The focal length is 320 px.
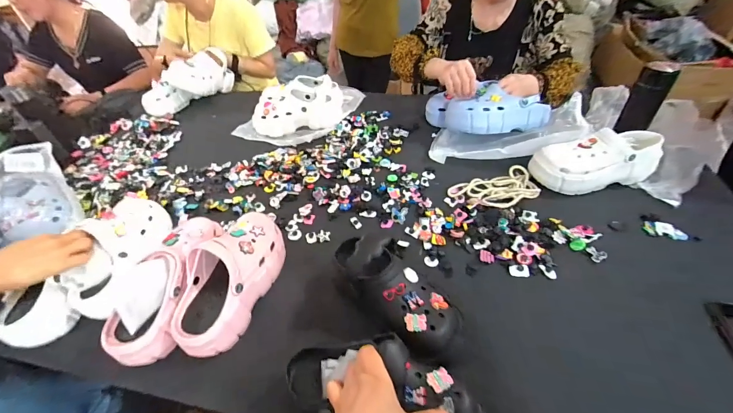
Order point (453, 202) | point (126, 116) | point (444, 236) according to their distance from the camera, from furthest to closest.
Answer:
1. point (126, 116)
2. point (453, 202)
3. point (444, 236)

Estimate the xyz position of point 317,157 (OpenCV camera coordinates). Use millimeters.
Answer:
(-130, -130, 844)

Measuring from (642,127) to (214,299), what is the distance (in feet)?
2.99

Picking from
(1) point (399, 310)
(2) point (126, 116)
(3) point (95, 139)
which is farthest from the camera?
(2) point (126, 116)

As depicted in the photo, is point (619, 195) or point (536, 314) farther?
point (619, 195)

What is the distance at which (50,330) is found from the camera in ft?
1.71

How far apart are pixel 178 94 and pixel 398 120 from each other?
0.78 meters

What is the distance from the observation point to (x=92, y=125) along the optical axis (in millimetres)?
1071

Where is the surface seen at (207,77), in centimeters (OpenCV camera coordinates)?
(-55.0, -44.5, 110.1)

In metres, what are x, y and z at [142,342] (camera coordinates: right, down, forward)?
(-0.331, 0.202, 0.471)

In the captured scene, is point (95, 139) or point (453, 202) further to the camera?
point (95, 139)

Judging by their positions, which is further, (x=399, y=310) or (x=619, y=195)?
(x=619, y=195)

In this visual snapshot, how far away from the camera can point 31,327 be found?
51.0 cm

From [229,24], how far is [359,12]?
2.224ft

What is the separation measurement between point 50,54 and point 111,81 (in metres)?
0.24

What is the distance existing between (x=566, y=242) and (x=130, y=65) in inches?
76.48

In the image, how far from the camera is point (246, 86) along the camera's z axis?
134.4 centimetres

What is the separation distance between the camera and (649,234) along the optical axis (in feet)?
2.00

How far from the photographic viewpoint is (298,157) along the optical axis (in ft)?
2.79

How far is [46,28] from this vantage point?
1399 mm

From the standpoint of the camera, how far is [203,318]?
1.575 ft

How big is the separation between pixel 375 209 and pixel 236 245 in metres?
0.30

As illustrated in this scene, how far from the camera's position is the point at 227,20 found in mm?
1184
